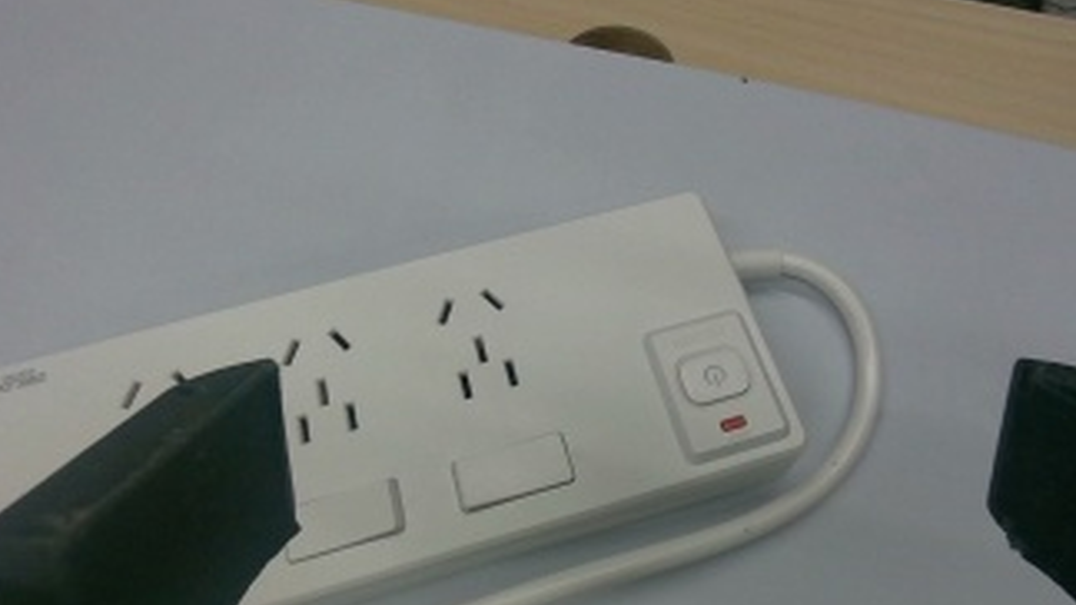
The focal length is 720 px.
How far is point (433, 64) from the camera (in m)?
0.278
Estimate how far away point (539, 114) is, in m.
0.266
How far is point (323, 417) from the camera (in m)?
0.192
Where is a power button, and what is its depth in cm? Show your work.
Location: (715, 380)
Edge pixels: (686, 385), (746, 365)
Size in pixels = √((746 - 686)² + (385 - 365)²) = 63 px
Physical size ≈ 1.7 cm
Depth = focal length × physical size / size in pixels = 720 × 1.7 / 63 = 19.4 cm
